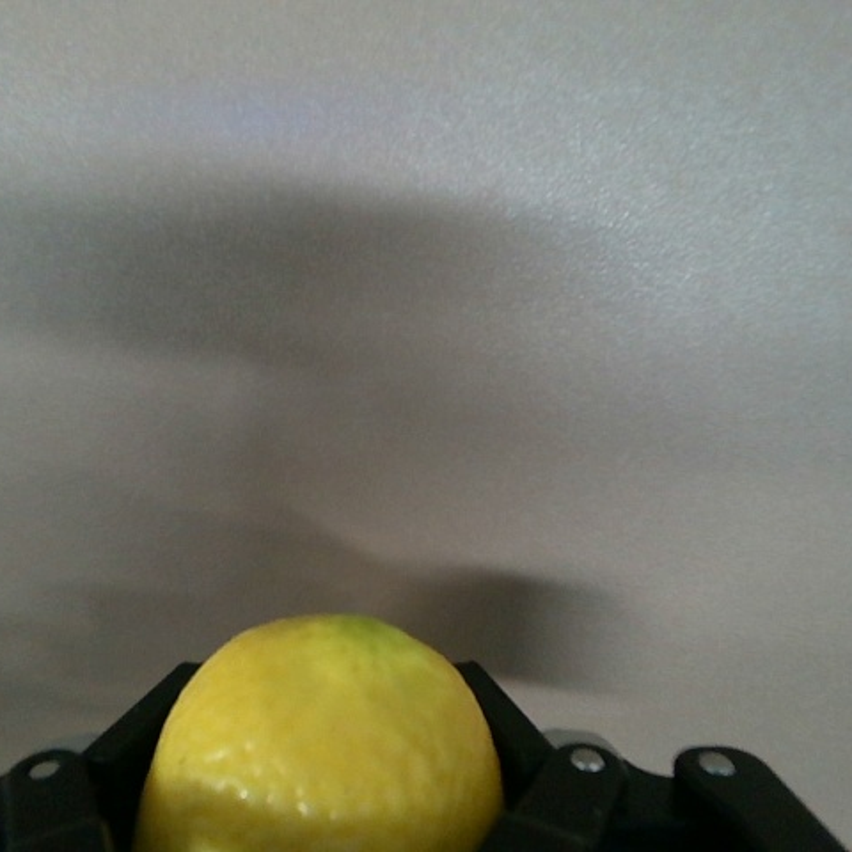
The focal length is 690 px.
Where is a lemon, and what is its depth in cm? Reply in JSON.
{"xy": [320, 746], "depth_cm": 10.1}
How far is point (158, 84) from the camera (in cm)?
14.0
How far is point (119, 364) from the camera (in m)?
0.156
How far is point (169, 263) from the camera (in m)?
0.149
